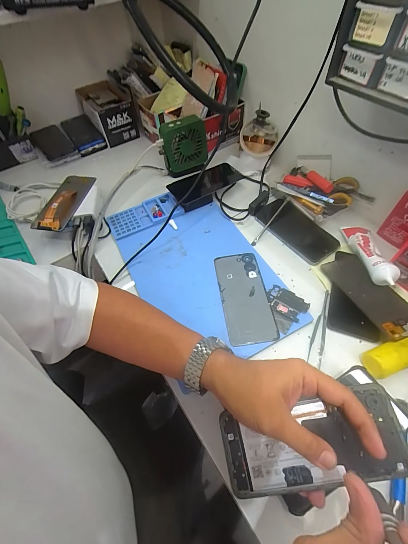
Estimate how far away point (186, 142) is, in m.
0.552
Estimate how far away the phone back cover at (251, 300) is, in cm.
41.2
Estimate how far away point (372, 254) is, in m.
0.407
